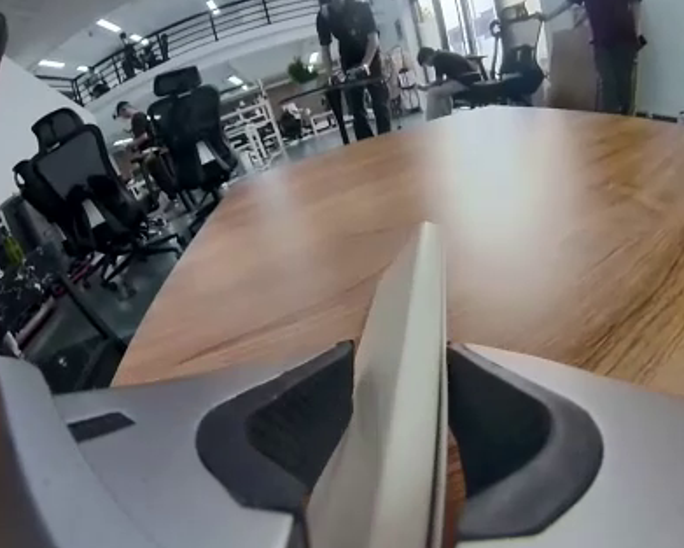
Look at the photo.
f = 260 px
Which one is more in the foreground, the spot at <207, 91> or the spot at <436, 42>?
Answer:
the spot at <207, 91>
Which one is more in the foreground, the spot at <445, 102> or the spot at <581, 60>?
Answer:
the spot at <581, 60>
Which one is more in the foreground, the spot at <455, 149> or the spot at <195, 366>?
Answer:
the spot at <195, 366>
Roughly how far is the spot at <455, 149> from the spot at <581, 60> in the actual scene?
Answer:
242.7 cm
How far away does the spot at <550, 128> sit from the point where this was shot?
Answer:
39.9 cm
